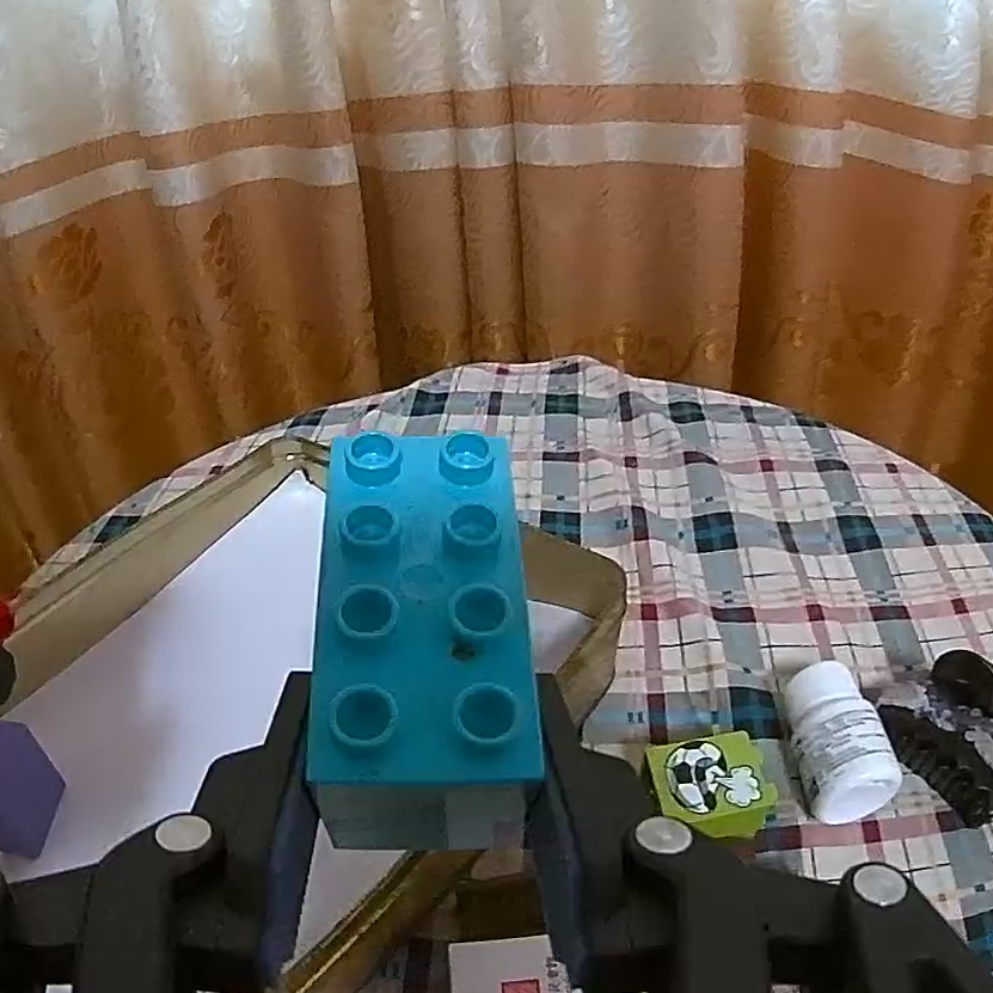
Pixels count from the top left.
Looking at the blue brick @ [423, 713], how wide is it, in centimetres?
3.0 cm
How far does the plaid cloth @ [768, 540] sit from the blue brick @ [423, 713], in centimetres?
29.5 cm
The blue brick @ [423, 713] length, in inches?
2.6 in
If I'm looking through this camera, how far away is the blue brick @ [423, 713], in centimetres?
9.5 cm
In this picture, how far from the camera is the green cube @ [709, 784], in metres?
0.213 m
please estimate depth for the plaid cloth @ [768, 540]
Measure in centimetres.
33.4 cm
